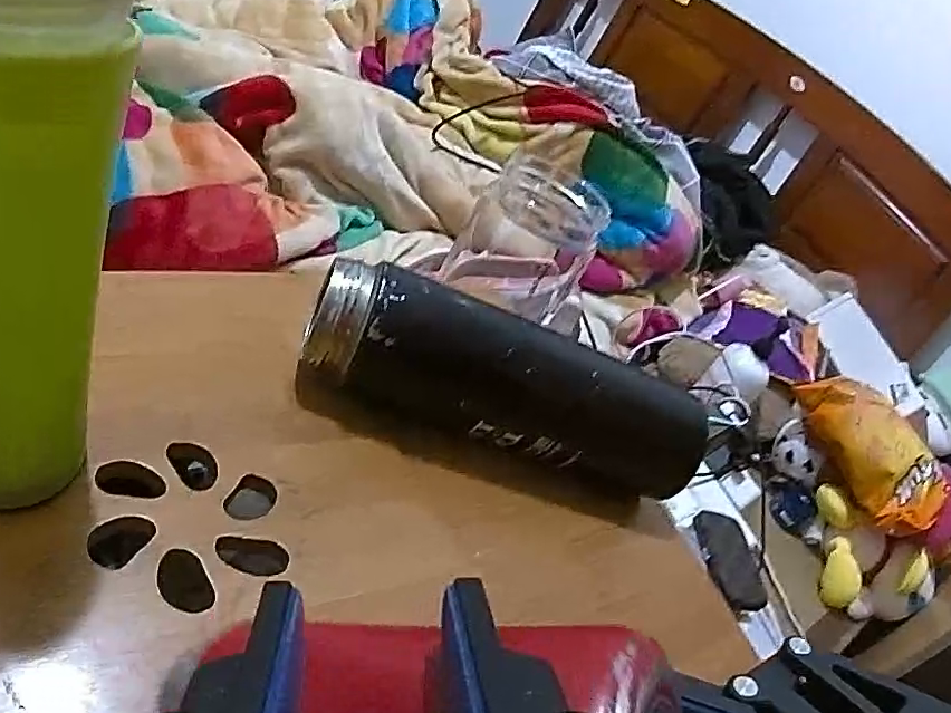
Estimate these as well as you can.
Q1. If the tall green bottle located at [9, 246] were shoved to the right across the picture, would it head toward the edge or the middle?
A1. the middle

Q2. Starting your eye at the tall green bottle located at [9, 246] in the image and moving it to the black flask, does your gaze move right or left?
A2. right

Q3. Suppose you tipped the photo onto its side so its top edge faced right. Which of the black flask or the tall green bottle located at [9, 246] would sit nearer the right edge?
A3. the tall green bottle

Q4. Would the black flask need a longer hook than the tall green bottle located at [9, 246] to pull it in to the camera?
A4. yes

